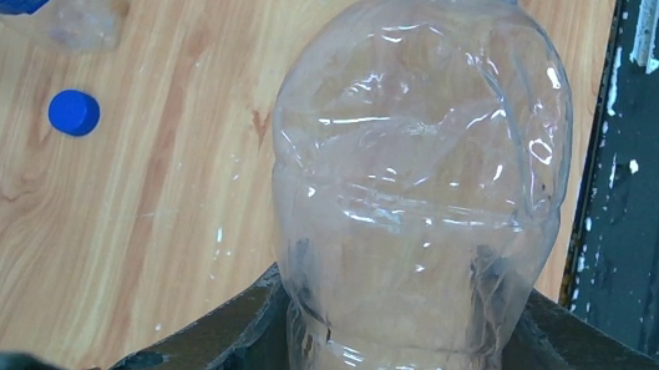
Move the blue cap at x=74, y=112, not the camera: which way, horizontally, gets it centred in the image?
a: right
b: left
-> a
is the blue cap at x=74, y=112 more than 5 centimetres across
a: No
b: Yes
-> a
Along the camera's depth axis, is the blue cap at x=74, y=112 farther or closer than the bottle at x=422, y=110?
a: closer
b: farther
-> b
